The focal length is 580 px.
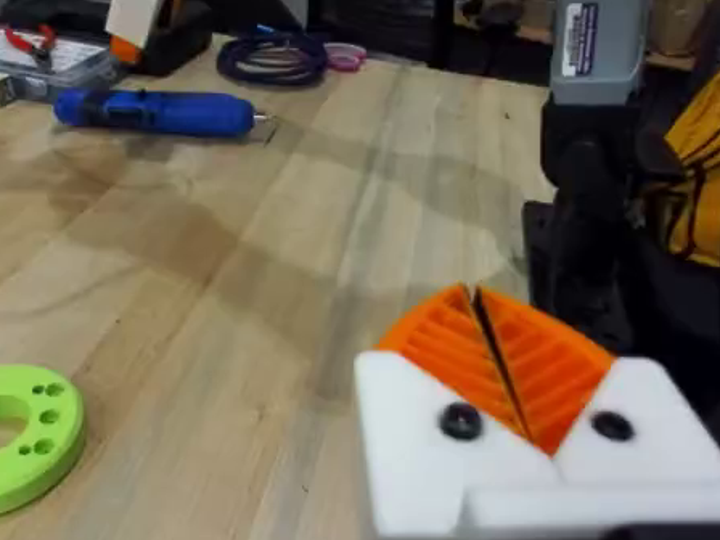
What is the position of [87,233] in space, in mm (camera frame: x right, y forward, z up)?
(-222, 469, 29)

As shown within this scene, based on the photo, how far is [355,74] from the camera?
33.73 inches

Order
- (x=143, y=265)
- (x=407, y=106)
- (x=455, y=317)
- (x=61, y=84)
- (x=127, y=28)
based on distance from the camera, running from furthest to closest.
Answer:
(x=407, y=106) → (x=61, y=84) → (x=127, y=28) → (x=143, y=265) → (x=455, y=317)

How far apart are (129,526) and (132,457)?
4.0cm

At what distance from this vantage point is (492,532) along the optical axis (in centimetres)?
10.7

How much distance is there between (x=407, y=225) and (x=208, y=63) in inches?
18.04

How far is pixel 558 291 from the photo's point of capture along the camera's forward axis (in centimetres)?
45.5

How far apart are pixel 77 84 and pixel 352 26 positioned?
35.27 inches

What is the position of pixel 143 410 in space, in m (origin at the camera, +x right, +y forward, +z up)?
(-0.127, 0.338, -0.083)

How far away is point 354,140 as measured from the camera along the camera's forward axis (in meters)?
0.672

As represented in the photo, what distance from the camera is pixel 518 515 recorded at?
4.18 inches

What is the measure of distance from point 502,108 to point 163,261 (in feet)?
1.788

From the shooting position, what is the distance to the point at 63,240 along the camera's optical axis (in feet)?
1.499

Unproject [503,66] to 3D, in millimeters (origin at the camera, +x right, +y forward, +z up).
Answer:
(370, 1538, 525)

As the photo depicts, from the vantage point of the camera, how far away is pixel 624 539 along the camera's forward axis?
0.339 ft

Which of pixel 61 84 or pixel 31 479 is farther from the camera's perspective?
pixel 61 84

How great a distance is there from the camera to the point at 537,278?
0.480 m

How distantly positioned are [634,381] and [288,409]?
237mm

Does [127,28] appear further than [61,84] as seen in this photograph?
No

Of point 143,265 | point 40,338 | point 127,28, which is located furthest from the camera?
point 127,28

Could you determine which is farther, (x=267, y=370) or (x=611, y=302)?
(x=611, y=302)

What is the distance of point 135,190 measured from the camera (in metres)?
0.530

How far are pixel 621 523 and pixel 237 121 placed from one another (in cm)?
57.4
